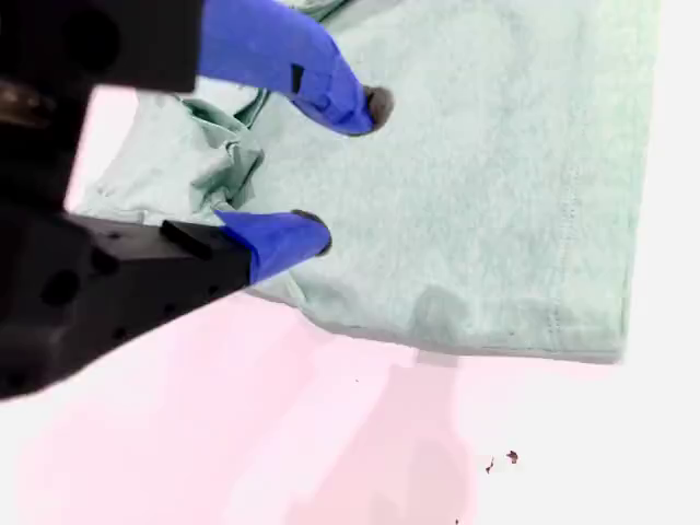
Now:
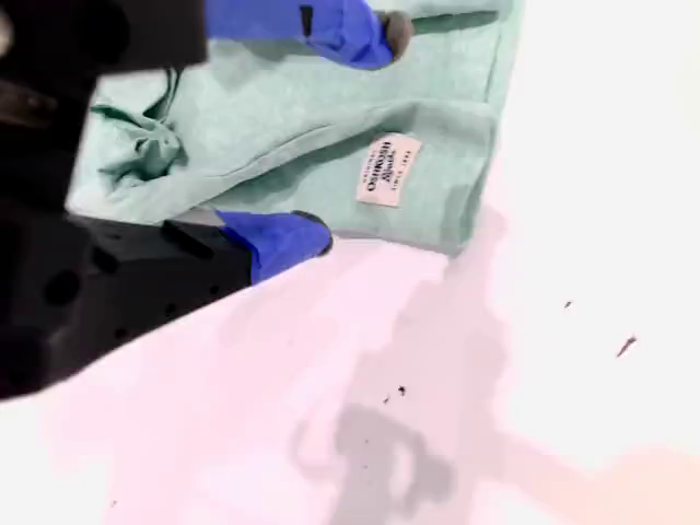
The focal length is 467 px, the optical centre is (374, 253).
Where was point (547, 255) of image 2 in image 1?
out of view
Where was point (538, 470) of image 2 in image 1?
out of view
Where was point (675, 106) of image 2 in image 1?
out of view
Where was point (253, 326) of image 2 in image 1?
[315, 366]
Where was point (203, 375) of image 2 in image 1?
[232, 422]
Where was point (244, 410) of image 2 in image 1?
[272, 474]
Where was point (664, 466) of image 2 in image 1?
out of view
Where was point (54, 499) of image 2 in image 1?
out of view
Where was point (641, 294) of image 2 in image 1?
out of view
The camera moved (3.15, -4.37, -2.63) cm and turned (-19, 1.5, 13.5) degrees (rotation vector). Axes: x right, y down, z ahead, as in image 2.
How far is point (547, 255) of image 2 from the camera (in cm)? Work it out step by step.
Same point in image 1: out of view, so can't triangulate
Depth ≈ 14.0 cm
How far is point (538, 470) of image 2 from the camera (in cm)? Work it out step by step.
Same point in image 1: out of view, so can't triangulate
Depth ≈ 13.9 cm
